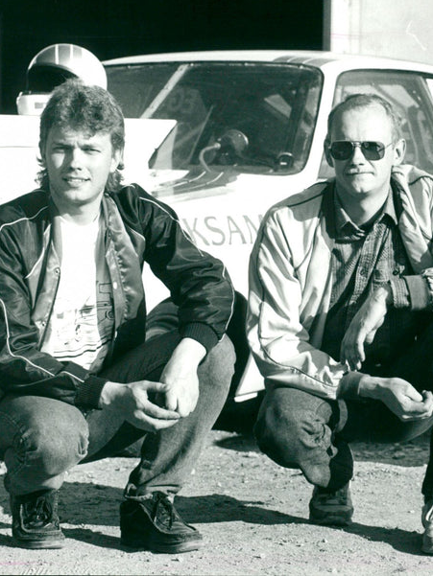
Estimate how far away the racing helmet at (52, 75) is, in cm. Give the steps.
Opposite edges: (16, 104), (105, 69)
Actual size across the line of sight ≈ 35.5 cm
Size in the image = sqrt((105 - 16)^2 + (104 - 69)^2) = 96 px
Focal length ≈ 1290 px
Distance = focal length * actual size / size in the image = 1290 * 35.5 / 96 = 477.0 cm
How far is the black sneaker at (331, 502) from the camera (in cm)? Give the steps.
Opposite edges: (308, 506), (353, 506)
Actual size across the line of sight ≈ 13.2 cm
Size in the image = 353 - 308 = 45 px
Distance = focal length * actual size / size in the image = 1290 * 13.2 / 45 = 378.4 cm
